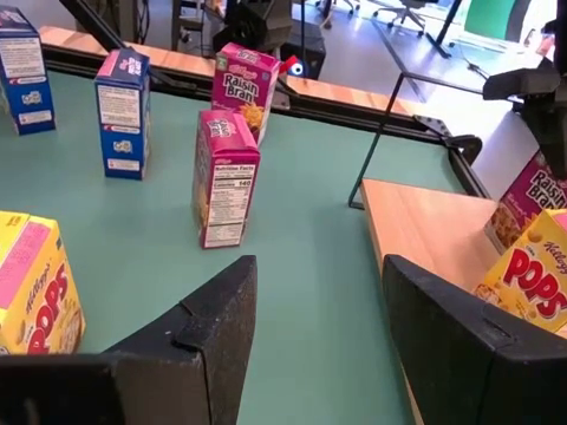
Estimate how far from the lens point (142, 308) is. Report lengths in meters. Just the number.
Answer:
0.334
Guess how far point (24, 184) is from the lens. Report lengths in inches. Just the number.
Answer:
16.2
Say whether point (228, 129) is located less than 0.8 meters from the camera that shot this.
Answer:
Yes
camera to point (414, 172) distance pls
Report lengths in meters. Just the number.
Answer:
0.596
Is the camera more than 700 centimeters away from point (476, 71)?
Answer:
No
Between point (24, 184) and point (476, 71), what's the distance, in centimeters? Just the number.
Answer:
375.2
